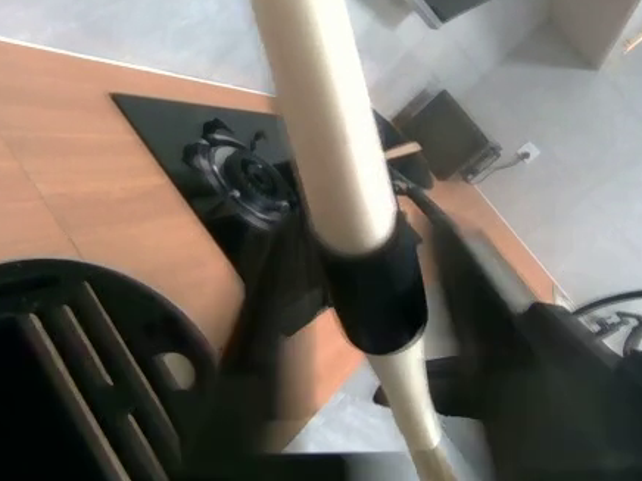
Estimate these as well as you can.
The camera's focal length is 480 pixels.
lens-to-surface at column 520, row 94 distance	1.76m.
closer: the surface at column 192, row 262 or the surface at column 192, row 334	The surface at column 192, row 334.
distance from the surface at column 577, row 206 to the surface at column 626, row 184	0.17m.
